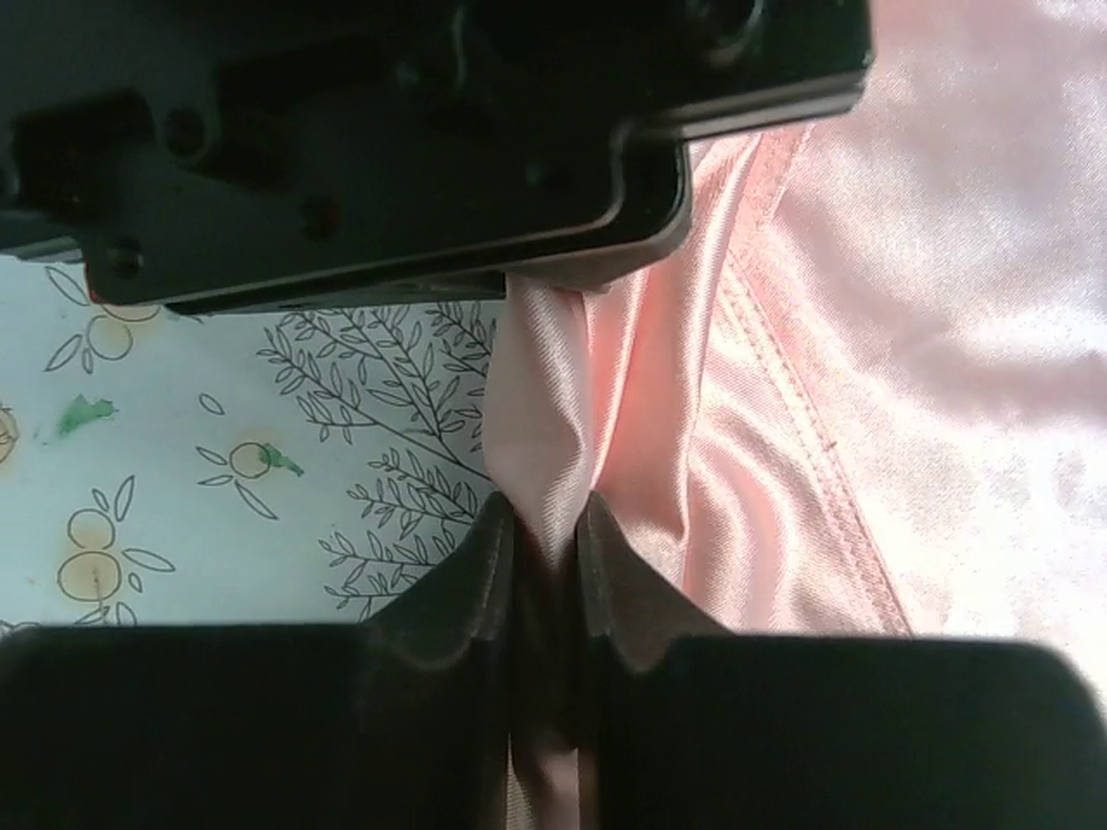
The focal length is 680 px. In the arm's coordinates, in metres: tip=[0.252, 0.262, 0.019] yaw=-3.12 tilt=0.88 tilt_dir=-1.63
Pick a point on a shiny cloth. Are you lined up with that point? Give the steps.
Shiny cloth: pixel (832, 414)
Where the gripper would land if lowered straight down: (547, 510)
Error right in the image ≈ 0.068 m
Error up in the image ≈ 0.022 m
Image right, in the arm's axes = (cos(yaw), sin(yaw)) = (cos(-3.12), sin(-3.12)) = (-1.000, -0.022)
Image up, in the arm's axes = (-sin(yaw), cos(yaw)) = (0.022, -1.000)
Move = error right × image right + error up × image up = 0.068 × (-1.000, -0.022) + 0.022 × (0.022, -1.000) = (-0.068, -0.023) m
Goal = tip + move = (0.252, 0.262) + (-0.068, -0.023) = (0.184, 0.239) m
Length of the move = √((-0.068)² + (-0.023)²) = 0.072 m
Lined up (within 0.02 m)? 0.072 ≥ 0.02, so no
